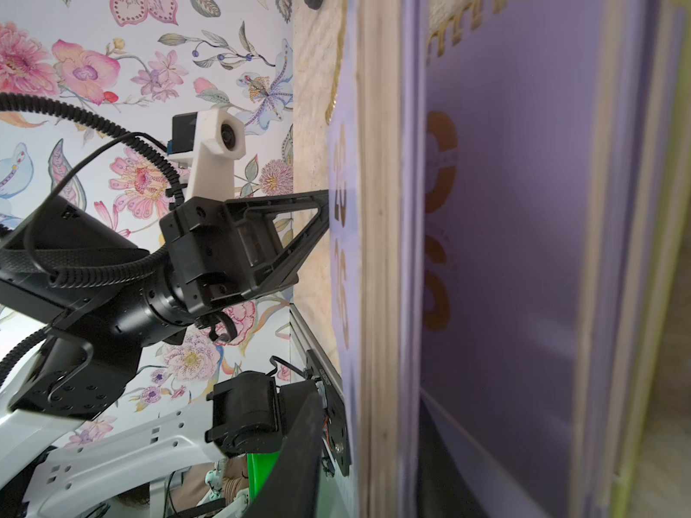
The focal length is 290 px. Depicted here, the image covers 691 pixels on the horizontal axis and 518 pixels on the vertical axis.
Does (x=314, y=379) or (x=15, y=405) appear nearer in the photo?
(x=15, y=405)

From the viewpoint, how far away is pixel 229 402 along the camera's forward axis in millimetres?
376

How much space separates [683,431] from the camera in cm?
8.6

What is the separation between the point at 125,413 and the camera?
0.643 m

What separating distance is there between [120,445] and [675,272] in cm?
48.4

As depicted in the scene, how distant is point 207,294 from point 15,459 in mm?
250

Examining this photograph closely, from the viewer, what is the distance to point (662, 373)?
8.9 centimetres

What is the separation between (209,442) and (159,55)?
2.153ft

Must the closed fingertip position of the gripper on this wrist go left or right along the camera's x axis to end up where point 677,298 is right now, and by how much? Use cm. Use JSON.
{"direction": "right", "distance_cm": 9.6}

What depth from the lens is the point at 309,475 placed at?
0.067 m

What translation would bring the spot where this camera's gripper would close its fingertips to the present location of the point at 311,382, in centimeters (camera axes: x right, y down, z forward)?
(-5.4, 12.5, 34.6)

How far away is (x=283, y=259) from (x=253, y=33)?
635mm

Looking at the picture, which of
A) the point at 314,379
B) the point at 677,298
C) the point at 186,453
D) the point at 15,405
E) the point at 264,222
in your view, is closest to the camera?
the point at 677,298

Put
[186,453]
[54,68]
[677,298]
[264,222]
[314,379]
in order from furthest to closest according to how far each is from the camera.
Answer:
[54,68] > [314,379] > [186,453] > [264,222] > [677,298]

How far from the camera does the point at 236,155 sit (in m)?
0.233

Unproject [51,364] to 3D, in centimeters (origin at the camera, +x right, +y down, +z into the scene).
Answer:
(-22.2, 7.5, 22.9)

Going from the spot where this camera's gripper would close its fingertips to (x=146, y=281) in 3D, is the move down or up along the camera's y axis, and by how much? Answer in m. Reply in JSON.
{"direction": "up", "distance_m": 0.032}

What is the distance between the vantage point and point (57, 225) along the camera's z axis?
0.184 meters

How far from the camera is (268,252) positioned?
207mm

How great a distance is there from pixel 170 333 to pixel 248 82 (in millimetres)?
575

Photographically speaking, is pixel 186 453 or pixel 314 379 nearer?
pixel 186 453

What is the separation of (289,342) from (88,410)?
1.671 feet

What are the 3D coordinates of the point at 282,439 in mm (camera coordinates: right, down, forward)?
(-77, 209, 370)

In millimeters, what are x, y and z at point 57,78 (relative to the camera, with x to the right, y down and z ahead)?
(-522, -306, 530)

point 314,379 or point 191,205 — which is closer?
point 191,205

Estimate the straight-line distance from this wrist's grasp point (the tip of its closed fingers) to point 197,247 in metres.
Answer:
0.137

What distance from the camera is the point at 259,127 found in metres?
0.648
